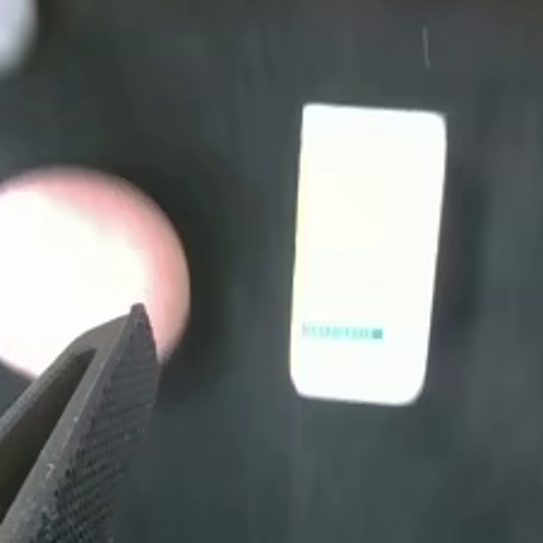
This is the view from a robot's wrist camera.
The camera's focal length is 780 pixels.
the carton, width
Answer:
4.0 cm
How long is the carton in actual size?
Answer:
8.5 cm
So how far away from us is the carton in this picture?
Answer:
22.5 cm
